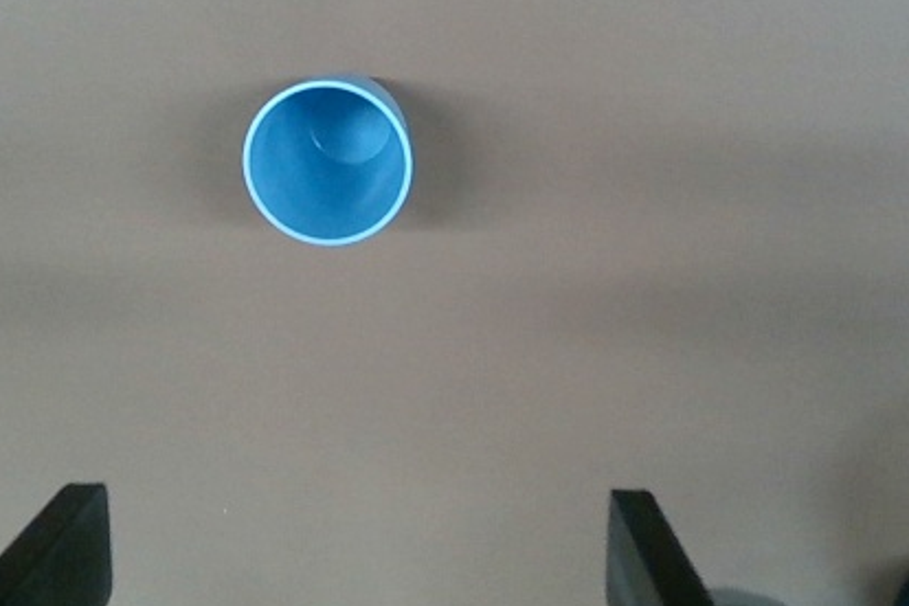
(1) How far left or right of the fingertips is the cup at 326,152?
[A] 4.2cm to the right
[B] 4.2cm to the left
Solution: [B] 4.2cm to the left
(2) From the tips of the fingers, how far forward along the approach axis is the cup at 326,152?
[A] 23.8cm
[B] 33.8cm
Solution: [B] 33.8cm
